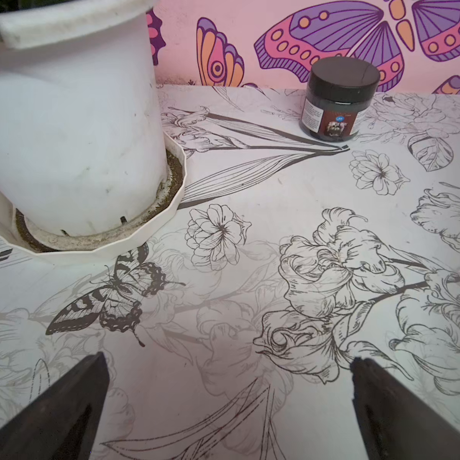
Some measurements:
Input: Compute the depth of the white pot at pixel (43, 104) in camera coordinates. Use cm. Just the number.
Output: 13.2
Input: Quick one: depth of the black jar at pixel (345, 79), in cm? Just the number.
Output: 25.9
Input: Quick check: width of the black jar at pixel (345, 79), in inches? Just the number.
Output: 2.5
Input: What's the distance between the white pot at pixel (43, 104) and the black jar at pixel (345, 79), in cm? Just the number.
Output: 25.9
